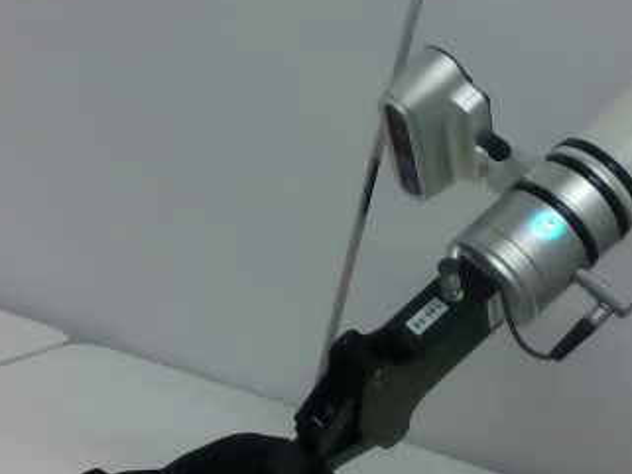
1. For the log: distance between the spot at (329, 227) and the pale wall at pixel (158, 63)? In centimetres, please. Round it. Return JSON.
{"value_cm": 18}
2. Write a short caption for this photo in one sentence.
A silver and black robot arm with a black gripper and a mounted camera is seen against plain grey panels.
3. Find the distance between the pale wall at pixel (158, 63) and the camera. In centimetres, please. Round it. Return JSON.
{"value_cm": 89}
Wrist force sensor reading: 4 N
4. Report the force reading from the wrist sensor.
4 N
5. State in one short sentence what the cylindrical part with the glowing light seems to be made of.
It seems to be made of silver-coloured metal.
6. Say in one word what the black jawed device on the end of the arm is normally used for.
Gripping
